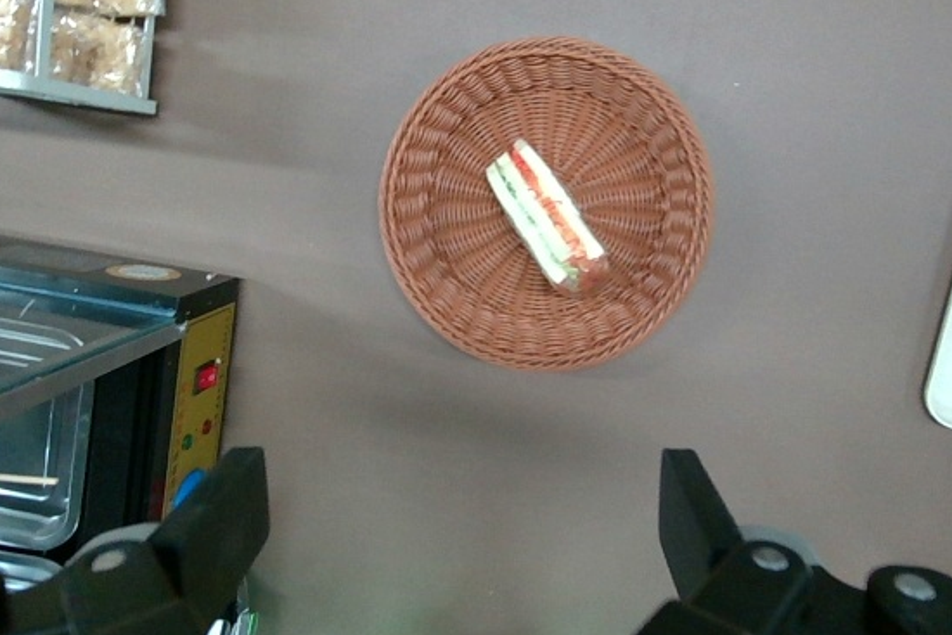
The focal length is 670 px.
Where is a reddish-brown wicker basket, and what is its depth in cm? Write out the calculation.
Location: (615, 135)
Endpoints: (381, 204), (712, 204)
Apparent span = 712 - 381 = 331 px
Real span ~ 29.0 cm
Distance = focal length * real span / apparent span = 670 * 29.0 / 331 = 58.7 cm
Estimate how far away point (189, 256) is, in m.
0.663
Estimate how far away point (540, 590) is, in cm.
68.3
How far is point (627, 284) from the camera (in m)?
0.630
